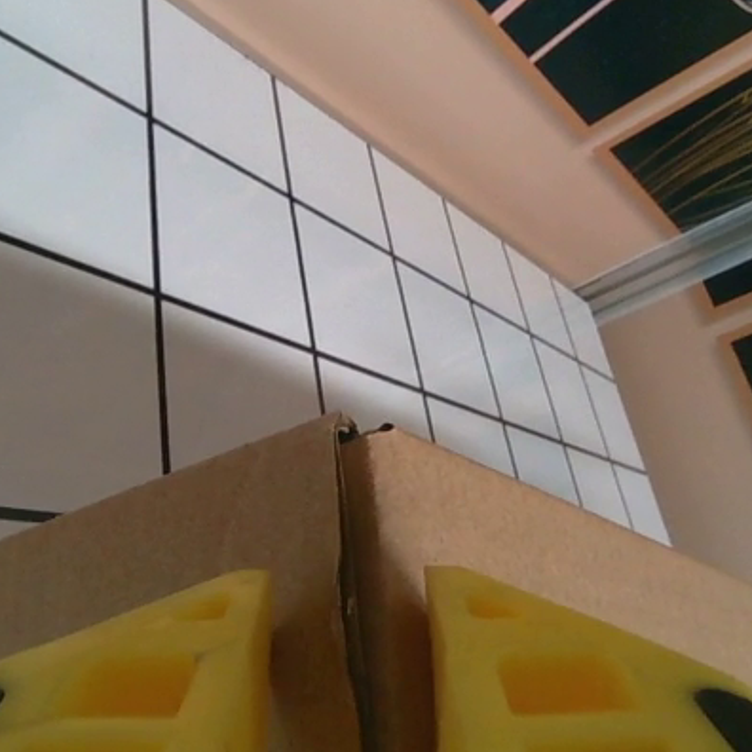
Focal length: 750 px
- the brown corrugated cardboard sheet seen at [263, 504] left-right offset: Left: 1 cm.
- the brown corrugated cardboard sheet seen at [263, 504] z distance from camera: 10 cm.
